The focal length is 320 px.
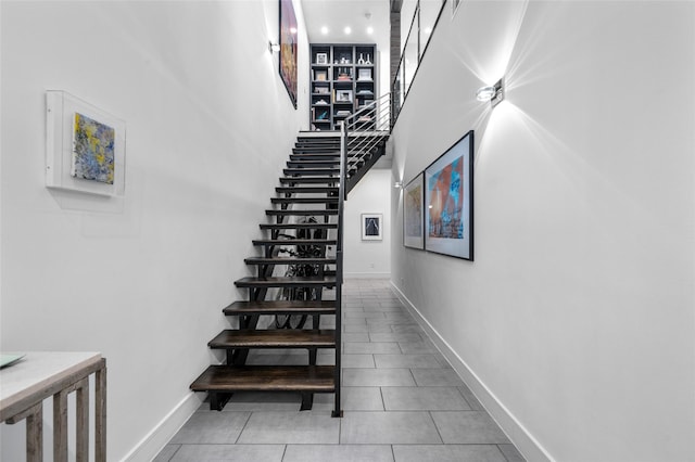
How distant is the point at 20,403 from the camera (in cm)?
70

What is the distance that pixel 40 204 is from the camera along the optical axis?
3.88 feet

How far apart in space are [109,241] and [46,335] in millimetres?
456

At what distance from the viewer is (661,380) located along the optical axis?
1.02 metres

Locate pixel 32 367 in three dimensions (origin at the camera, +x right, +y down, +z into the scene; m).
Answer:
(-0.84, 0.36, 0.86)

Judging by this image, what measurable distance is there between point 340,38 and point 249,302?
832 cm

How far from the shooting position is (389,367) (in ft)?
9.95

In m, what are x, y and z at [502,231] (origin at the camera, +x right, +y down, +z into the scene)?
(0.99, 0.00, 2.07)

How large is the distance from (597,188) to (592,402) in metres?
0.87

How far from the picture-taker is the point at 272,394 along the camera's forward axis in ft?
8.31

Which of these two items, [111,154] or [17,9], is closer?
[17,9]

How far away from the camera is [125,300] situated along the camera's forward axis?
1608 millimetres

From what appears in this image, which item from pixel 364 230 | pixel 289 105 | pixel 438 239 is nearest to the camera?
pixel 438 239

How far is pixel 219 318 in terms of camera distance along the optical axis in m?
2.77

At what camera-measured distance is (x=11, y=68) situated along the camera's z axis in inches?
42.6

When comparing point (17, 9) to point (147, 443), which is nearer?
point (17, 9)

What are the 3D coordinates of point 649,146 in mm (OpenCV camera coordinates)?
(988, -275, 1056)

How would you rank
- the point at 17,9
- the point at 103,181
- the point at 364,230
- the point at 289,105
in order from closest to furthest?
the point at 17,9
the point at 103,181
the point at 289,105
the point at 364,230

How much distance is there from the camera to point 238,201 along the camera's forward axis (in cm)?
332

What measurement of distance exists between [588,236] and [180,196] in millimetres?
2269

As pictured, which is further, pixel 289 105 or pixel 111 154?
pixel 289 105

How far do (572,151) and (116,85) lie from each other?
6.99ft

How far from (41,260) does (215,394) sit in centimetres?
153
